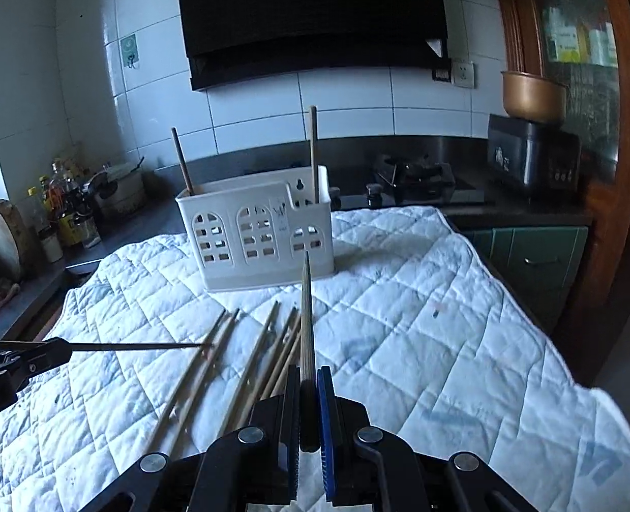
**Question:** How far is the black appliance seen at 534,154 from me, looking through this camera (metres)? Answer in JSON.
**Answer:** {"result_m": 0.683}

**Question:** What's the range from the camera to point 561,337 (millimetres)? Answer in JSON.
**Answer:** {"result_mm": 848}

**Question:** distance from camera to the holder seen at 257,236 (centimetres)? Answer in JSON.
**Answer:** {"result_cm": 39.7}

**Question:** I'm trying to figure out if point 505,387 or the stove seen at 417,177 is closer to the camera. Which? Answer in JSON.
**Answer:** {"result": "point 505,387"}

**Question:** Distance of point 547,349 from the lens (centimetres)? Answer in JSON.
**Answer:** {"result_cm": 26.4}

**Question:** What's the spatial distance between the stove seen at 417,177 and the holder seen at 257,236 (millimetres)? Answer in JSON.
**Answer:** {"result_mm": 638}

